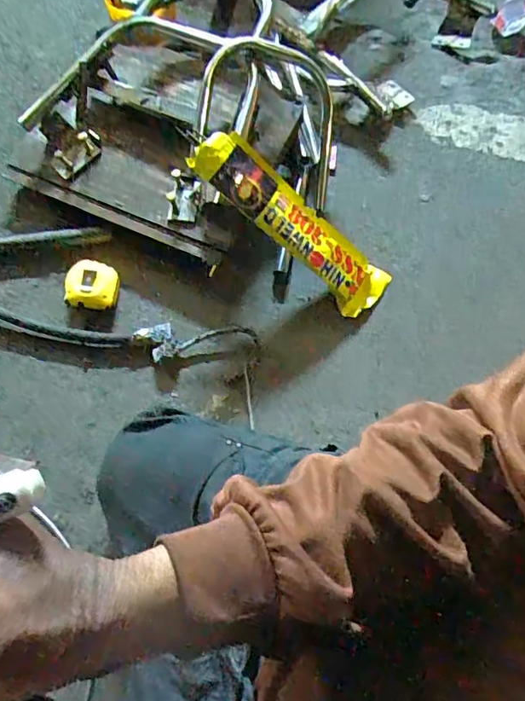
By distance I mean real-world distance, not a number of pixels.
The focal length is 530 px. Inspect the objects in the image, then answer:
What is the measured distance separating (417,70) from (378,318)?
1.569 feet

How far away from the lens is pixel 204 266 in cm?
77.2

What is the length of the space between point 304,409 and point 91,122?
0.546 m

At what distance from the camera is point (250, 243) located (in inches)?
29.34

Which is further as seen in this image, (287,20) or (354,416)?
(287,20)

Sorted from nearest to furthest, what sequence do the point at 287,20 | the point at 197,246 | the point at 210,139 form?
the point at 210,139, the point at 197,246, the point at 287,20

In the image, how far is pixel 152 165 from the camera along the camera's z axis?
800 mm

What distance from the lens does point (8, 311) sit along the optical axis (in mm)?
753

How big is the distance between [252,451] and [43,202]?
53.8 cm

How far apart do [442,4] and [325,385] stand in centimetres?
76.7

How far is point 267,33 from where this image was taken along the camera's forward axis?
2.615 ft

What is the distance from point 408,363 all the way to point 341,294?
0.453 ft

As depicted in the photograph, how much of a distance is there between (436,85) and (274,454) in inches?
29.77

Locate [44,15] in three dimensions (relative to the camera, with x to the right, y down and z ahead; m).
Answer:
(-0.392, -0.601, 0.978)

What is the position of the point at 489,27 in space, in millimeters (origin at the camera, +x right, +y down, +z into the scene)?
(413, -585, 983)

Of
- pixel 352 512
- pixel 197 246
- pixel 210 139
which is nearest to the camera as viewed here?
pixel 352 512

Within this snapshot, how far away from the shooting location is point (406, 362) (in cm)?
75.6

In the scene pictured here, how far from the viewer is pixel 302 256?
0.730 m

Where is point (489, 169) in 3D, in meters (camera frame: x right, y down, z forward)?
(0.373, -0.296, 0.879)

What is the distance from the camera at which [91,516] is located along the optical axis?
2.207ft

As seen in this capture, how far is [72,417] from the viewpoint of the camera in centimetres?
71.6

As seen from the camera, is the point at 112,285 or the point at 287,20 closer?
the point at 112,285

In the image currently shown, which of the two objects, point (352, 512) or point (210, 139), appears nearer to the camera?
point (352, 512)
